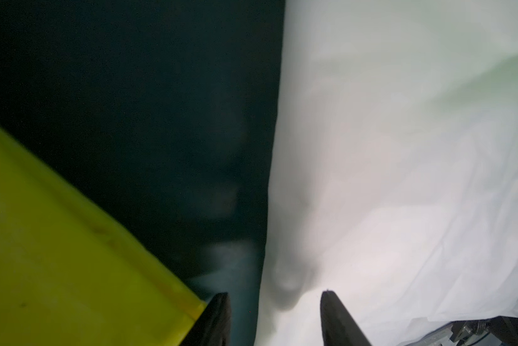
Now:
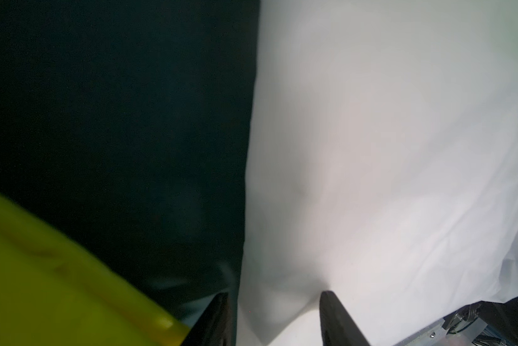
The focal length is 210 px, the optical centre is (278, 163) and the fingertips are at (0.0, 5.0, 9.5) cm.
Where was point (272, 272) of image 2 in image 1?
[283, 266]
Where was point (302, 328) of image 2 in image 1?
[308, 320]
